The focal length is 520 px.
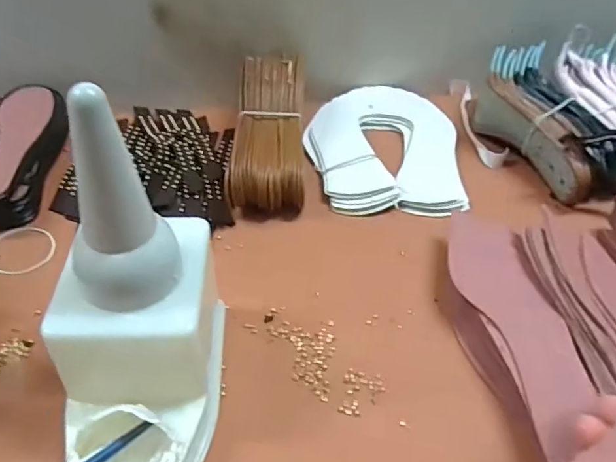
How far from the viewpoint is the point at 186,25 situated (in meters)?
0.66

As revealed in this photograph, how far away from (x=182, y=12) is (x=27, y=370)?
1.490ft

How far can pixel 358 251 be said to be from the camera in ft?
1.75

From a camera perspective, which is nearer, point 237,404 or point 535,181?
point 237,404

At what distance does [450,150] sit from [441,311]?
24.0cm

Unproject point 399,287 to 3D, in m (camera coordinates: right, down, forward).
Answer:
(0.086, 0.053, 0.497)

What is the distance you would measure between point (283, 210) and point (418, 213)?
5.68 inches

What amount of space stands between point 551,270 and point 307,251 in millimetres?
223

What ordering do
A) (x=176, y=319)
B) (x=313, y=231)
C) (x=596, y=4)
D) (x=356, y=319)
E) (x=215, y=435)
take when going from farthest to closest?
(x=596, y=4), (x=313, y=231), (x=356, y=319), (x=215, y=435), (x=176, y=319)

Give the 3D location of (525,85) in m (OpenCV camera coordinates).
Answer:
(0.259, -0.174, 0.641)

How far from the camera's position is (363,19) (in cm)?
69.3

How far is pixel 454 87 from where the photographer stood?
760mm

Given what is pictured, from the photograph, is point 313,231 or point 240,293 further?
point 313,231

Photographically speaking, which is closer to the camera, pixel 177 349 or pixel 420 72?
pixel 177 349

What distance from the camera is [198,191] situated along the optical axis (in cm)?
57.9

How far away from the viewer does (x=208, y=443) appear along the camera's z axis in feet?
1.24

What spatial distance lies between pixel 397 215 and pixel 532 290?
0.15m

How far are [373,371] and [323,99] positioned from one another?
42.1 centimetres

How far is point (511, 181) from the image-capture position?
0.62m

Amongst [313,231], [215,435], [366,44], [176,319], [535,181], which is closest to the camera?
[176,319]

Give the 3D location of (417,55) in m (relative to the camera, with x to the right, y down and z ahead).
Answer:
(0.150, -0.240, 0.728)

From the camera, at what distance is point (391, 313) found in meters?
0.47

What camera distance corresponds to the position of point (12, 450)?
0.37 m
